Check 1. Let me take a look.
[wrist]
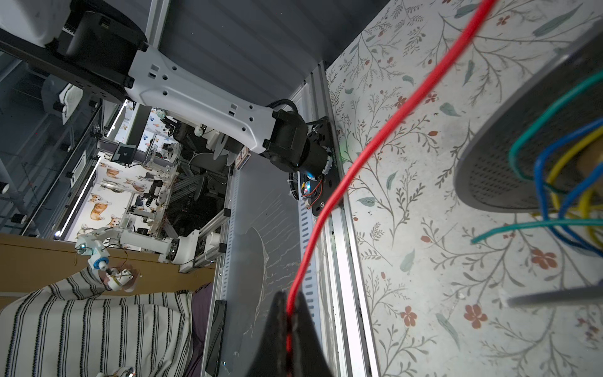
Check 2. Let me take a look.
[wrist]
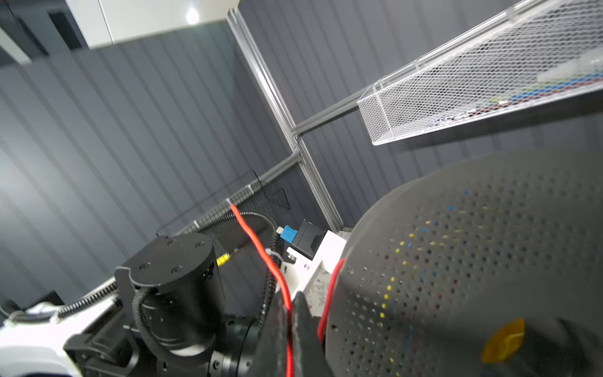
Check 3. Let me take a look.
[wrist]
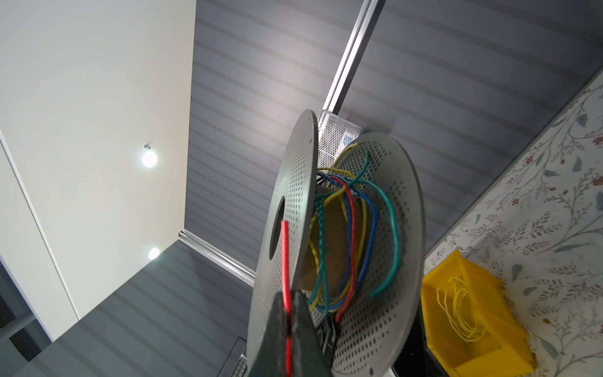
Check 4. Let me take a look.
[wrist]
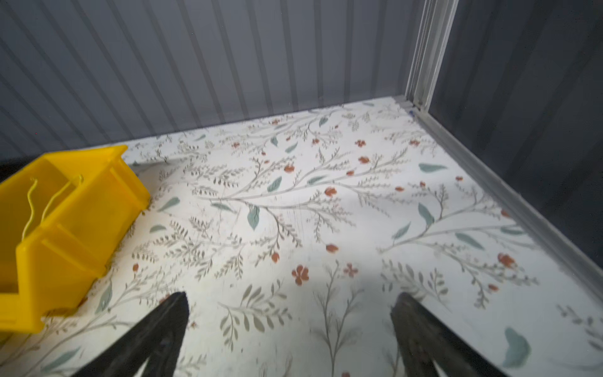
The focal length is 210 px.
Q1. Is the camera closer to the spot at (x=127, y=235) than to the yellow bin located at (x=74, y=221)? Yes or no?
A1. No.

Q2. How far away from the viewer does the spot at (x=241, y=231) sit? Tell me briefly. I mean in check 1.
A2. It's about 659 mm away.

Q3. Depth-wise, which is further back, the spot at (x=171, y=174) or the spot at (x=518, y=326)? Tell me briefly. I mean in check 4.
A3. Looks like the spot at (x=171, y=174).

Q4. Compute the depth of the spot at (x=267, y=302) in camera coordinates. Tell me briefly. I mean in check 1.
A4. Approximately 459 mm.

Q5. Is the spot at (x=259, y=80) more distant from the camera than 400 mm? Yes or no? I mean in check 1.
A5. Yes.

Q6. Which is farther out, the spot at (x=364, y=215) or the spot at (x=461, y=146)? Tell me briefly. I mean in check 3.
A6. The spot at (x=461, y=146) is further.

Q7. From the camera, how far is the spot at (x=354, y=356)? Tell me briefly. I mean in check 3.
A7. Somewhere near 143 mm.

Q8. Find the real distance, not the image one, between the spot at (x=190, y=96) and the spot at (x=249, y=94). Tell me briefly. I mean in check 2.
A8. About 214 mm, straight-line.

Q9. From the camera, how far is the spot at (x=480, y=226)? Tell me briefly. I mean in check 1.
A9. 220 mm.

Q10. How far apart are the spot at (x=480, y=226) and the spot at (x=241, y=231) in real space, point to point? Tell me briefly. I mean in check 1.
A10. ~571 mm

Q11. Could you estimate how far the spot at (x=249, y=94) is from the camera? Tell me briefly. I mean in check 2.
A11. Somewhere near 828 mm.

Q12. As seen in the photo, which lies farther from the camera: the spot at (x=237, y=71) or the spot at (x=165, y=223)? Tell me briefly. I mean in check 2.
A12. The spot at (x=237, y=71) is the more distant one.

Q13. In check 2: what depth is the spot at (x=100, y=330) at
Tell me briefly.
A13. 192 mm from the camera.

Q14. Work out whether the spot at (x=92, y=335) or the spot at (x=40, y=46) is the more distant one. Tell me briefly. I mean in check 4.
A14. The spot at (x=40, y=46) is further.

